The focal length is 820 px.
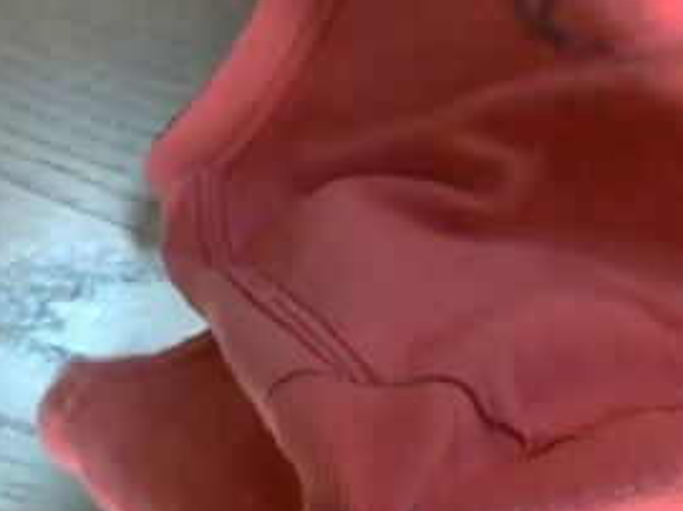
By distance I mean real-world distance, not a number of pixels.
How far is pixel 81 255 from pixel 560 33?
0.173 metres

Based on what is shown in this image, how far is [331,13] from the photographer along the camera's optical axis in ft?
0.845

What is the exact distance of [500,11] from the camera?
265 millimetres

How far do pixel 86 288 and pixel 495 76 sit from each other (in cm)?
15.1

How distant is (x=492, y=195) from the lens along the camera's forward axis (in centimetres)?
27.0

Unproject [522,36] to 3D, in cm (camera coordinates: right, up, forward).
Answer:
(5.9, 7.1, 26.8)

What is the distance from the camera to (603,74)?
275 mm

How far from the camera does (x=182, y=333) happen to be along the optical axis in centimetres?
28.2

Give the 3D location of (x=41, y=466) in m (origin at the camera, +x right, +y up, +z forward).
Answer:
(-0.106, -0.075, 0.287)

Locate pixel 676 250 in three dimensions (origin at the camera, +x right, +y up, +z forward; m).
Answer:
(0.119, 0.002, 0.289)

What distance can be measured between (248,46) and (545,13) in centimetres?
9.6

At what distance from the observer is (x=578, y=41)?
0.271 m

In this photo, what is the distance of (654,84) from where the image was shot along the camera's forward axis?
27.9cm

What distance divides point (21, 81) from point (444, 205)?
13.6 cm

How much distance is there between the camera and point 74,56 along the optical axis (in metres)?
0.253

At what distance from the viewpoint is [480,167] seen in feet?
0.885

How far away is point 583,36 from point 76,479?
232 millimetres

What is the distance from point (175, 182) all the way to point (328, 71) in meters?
0.060
